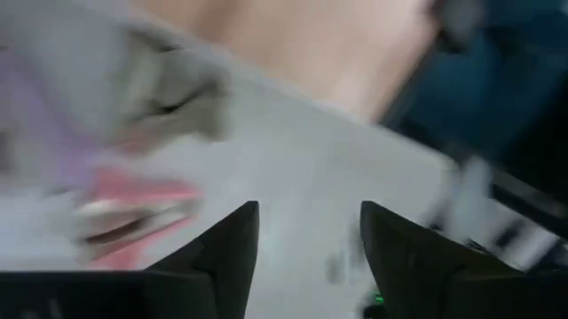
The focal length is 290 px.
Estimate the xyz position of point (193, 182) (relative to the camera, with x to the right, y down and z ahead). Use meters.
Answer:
(-0.052, 0.012, 0.163)

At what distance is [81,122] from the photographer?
0.12 meters

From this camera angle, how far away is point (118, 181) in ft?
0.47

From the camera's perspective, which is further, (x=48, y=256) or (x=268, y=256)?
(x=268, y=256)

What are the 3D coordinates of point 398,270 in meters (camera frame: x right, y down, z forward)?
(0.031, 0.029, 0.078)

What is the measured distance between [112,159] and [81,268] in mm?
66

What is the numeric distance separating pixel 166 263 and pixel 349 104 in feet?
0.53

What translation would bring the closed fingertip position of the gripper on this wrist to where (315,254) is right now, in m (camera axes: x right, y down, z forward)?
(0.009, 0.042, 0.079)

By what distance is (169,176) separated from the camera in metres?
0.15

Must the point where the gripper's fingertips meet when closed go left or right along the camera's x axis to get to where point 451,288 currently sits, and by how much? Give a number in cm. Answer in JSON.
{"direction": "right", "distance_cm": 2.3}

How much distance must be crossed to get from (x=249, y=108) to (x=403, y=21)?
0.368 ft

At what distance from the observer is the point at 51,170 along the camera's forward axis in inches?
5.00

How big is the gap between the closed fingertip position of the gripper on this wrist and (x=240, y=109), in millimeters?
74

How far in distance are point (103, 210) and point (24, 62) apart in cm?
7.3

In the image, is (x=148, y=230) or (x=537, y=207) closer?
(x=148, y=230)

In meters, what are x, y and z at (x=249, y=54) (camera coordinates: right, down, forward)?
(-0.018, -0.054, 0.144)

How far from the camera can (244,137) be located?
165mm

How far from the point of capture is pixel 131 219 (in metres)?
0.15

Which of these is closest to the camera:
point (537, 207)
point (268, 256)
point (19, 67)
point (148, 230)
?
point (19, 67)

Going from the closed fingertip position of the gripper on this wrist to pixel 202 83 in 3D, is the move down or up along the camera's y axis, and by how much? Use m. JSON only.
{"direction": "up", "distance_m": 0.056}

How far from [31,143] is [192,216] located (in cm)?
8.3

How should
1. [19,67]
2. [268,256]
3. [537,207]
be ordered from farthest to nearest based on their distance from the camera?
[537,207] → [268,256] → [19,67]

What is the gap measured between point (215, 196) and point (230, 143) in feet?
0.12

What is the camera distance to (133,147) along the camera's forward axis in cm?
13.6

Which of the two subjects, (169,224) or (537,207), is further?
(537,207)

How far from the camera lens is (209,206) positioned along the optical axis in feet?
0.58

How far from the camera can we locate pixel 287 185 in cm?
19.6
